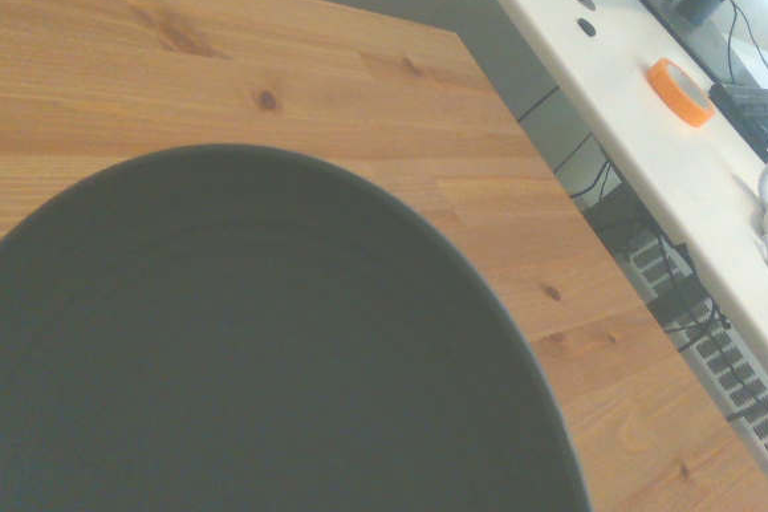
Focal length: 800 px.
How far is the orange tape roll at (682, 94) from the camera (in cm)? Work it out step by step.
Physical span ~ 10.3 cm
Edges: (653, 66), (707, 120)
Span in the image = sqrt((707 - 653)**2 + (120 - 66)**2) = 76 px
Depth = focal length * physical span / span in the image = 800 * 10.3 / 76 = 108.4 cm
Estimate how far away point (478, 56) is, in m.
1.525
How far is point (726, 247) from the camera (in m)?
0.869
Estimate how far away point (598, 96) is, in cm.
92.5
